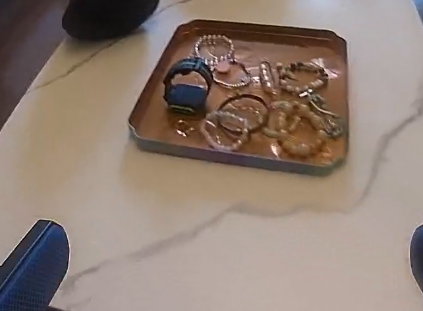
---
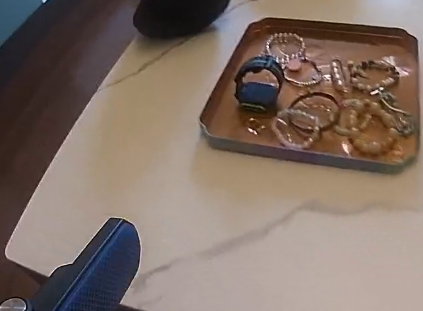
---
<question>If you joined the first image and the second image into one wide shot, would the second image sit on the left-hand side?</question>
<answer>Yes.</answer>
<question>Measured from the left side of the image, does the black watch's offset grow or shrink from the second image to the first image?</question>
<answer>Shrink.</answer>
